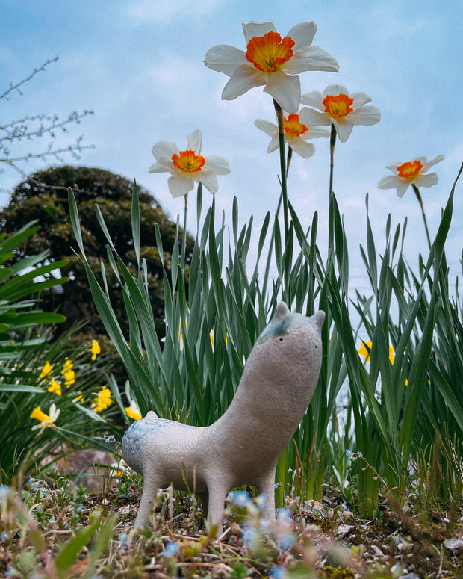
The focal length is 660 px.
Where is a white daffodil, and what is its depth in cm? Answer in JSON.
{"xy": [270, 62], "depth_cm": 47.4}
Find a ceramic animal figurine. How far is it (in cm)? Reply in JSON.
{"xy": [237, 427], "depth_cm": 41.6}
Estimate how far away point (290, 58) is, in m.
0.477
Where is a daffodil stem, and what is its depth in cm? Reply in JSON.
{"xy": [285, 199], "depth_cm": 48.2}
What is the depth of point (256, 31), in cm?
47.6
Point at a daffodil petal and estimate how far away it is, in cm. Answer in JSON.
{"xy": [311, 61], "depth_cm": 47.7}
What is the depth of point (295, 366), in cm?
39.5
